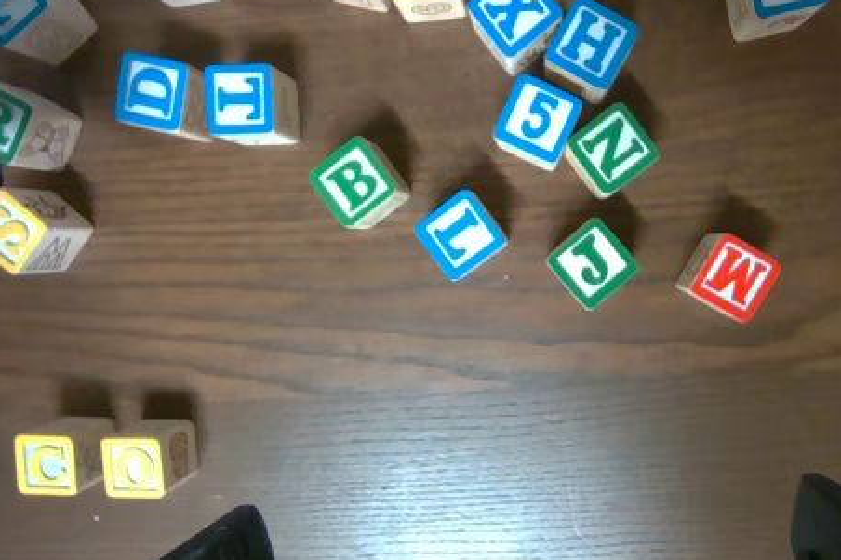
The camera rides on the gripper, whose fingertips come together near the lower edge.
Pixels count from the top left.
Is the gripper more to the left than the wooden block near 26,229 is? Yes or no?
No.
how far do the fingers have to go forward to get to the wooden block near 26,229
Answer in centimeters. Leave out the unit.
19.6
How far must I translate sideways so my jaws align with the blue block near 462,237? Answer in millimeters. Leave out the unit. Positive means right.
-23
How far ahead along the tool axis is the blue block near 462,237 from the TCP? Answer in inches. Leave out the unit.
7.3
